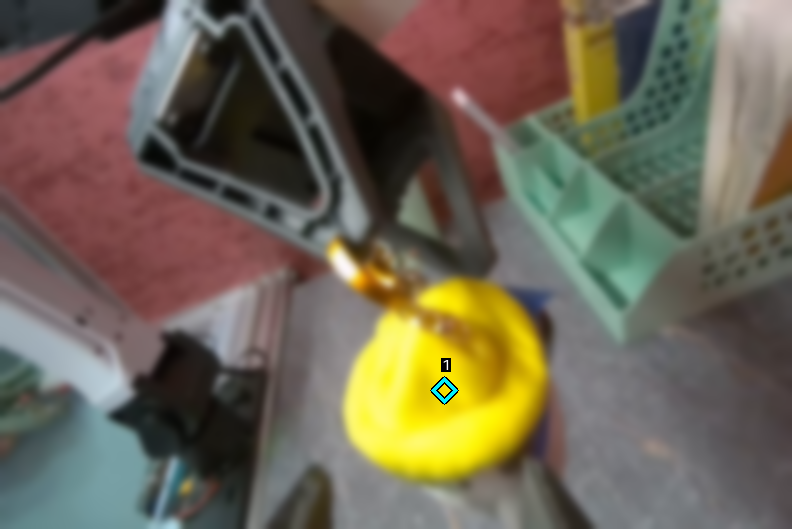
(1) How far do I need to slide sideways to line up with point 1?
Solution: Right 0.2 inches
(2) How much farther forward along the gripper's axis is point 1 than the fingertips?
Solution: 0.6 inches
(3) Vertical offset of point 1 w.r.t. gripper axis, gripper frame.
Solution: Up 0.5 inches
